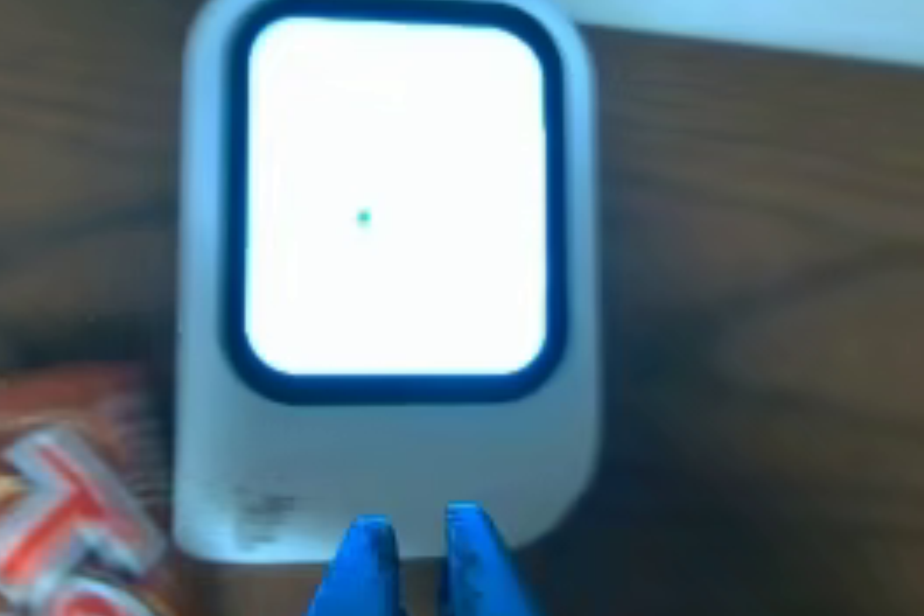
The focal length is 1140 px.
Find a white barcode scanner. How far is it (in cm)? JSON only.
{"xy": [386, 99], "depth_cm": 23.7}
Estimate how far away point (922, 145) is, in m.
0.358
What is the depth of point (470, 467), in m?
0.224
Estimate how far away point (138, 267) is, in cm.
29.8
